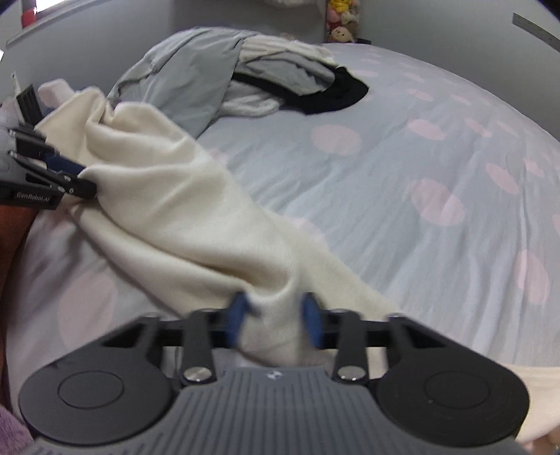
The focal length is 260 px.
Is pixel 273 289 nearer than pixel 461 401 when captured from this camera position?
No

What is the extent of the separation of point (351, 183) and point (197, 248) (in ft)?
0.563

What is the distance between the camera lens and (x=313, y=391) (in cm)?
5.0

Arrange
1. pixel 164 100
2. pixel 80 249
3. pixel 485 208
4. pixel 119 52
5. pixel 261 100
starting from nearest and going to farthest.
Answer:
pixel 80 249 → pixel 485 208 → pixel 164 100 → pixel 261 100 → pixel 119 52

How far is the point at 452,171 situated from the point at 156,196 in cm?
34.1

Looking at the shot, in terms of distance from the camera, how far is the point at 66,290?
0.584 ft

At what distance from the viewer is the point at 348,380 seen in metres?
0.055

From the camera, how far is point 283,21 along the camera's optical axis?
139.1cm

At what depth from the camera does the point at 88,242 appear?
0.213 metres

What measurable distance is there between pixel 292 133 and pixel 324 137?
42 millimetres

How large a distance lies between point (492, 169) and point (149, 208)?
0.455 m

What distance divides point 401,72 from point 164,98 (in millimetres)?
655

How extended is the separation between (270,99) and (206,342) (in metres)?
0.374

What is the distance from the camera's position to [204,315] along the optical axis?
0.089 meters

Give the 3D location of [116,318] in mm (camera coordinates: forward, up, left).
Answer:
(165, -63, 121)

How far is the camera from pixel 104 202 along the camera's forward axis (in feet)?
0.668

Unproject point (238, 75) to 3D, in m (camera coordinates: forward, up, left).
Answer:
(0.339, 0.241, 0.055)

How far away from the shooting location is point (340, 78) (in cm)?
42.0

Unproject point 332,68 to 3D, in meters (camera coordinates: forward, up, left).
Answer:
(0.442, 0.339, -0.116)

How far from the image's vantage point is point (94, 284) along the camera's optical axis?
0.183m

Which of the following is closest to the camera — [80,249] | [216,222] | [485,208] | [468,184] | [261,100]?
[216,222]

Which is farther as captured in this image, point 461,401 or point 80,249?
point 80,249
